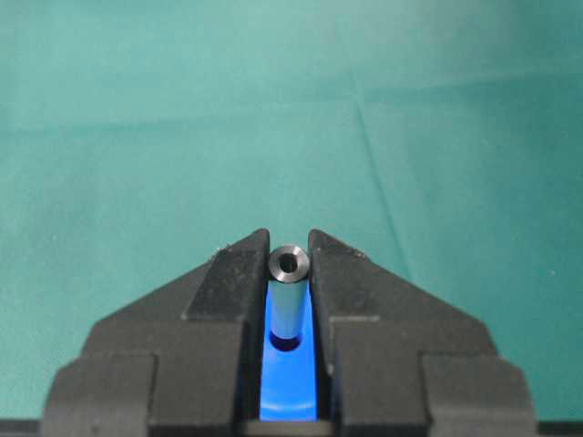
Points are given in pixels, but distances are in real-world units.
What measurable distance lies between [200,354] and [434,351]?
0.034 metres

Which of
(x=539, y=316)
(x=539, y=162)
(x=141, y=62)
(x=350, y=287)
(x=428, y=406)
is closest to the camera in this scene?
(x=428, y=406)

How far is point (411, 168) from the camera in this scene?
347mm

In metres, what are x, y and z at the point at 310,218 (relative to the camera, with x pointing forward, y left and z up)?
(0.326, -0.012, 0.005)

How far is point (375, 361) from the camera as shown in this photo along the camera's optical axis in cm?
8.4

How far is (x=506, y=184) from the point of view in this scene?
342mm

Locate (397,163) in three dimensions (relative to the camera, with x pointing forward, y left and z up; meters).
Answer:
(0.349, -0.065, 0.038)

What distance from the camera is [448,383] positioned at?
0.080 meters

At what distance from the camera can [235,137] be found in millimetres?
358

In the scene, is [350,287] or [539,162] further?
[539,162]

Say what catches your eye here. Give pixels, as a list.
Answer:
- shaft [289, 289]

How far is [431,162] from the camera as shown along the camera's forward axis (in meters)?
0.350

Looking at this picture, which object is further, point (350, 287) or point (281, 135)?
point (281, 135)

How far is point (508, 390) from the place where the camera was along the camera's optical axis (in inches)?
3.14

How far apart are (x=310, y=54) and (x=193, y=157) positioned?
11.6 centimetres

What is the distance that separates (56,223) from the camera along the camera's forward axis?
322mm

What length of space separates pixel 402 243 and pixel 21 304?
198mm

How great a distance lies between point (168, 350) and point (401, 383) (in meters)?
0.033
